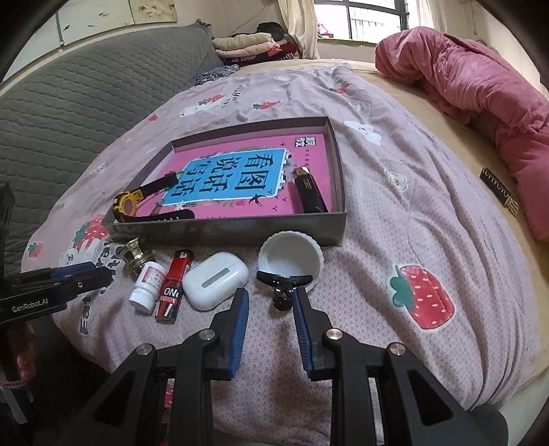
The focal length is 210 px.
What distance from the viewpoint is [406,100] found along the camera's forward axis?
1.493 feet

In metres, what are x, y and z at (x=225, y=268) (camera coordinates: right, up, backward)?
(-0.041, -0.025, -0.179)

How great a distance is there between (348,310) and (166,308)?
0.153 metres

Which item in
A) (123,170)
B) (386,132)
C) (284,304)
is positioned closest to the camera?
(284,304)

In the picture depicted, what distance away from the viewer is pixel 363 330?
0.446 feet

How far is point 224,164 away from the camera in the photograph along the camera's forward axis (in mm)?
293

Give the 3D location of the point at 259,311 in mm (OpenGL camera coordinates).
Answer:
(-10, -57, -161)

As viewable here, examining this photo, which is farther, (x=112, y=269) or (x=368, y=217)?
(x=112, y=269)

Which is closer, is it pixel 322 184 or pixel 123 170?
pixel 322 184

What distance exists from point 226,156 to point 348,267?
25.0 cm

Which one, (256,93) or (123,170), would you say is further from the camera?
(256,93)

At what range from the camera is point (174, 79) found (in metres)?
0.883

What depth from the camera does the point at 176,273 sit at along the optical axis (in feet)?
0.626

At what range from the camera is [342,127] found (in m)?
0.307

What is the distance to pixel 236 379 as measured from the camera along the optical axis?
0.129 metres

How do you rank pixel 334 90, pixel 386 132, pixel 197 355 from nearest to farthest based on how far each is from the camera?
1. pixel 197 355
2. pixel 386 132
3. pixel 334 90

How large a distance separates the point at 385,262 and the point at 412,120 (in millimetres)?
426

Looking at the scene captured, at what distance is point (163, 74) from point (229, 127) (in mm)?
1026

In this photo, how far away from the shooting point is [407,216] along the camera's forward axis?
193 mm

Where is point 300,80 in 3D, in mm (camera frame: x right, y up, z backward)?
(93, 531, -550)

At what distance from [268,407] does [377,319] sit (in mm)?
105

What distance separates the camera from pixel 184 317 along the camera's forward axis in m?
0.164

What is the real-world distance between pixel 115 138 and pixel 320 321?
97.7 cm
